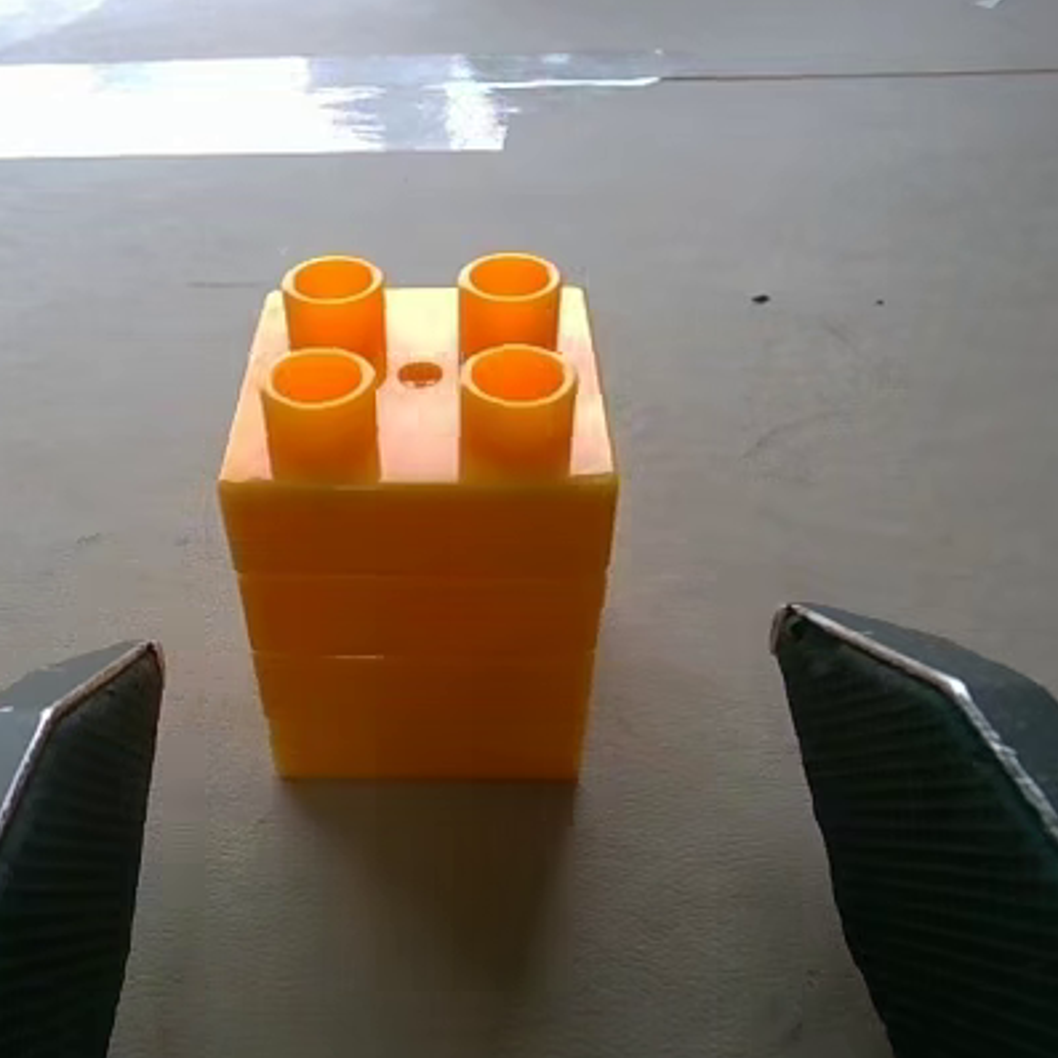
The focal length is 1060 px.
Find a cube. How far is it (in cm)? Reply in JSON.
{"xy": [419, 544], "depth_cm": 9.5}
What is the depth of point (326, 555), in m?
0.096
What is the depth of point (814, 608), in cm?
9.7
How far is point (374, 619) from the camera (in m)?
0.100
